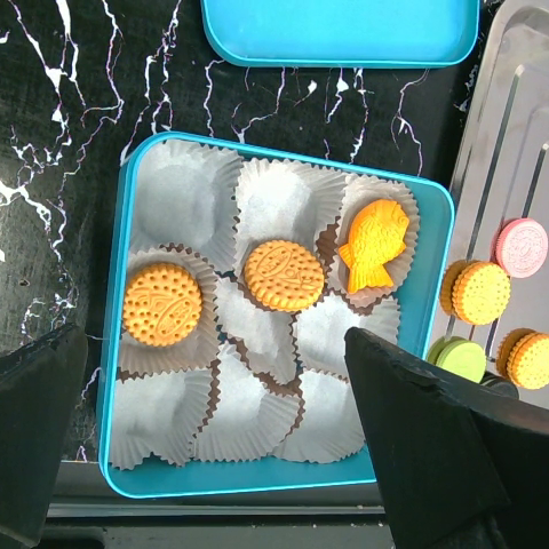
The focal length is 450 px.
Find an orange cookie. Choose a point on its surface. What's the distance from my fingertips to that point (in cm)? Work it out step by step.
Where the fingertips would meet: at (217, 336), depth: about 14.9 cm
Orange cookie: at (161, 305), depth: about 25.6 cm
Forward = object depth - fingertip depth = 25.6 - 14.9 = 10.7 cm
Right of the fingertips: about -3.4 cm
Down from the fingertips: about -0.4 cm
Straight-line distance = sqrt(forward^2 + right^2 + down^2) = sqrt(10.7^2 + (-3.4)^2 + (-0.4)^2) = 11.2 cm
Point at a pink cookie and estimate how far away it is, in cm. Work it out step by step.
Pixel: (520, 251)
Edges: (521, 219), (521, 277)
Apparent span = 277 - 219 = 58 px
True span: about 4.5 cm
Depth = focal length * true span / apparent span = 450 * 4.5 / 58 = 34.9 cm
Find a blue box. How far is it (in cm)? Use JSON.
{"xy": [154, 479], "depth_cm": 24.3}
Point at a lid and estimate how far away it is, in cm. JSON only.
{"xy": [261, 33], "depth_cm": 25.7}
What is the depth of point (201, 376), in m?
0.27
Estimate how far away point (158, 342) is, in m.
0.26
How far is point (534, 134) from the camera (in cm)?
33.0
